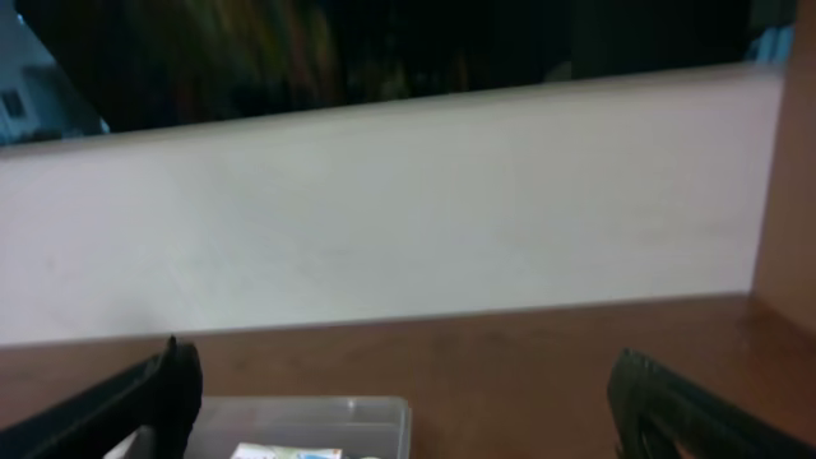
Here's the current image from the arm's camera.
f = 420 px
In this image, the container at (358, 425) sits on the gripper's left.
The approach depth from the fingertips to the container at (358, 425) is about 246 mm.
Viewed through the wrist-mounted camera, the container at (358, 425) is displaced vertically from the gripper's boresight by 309 mm down.
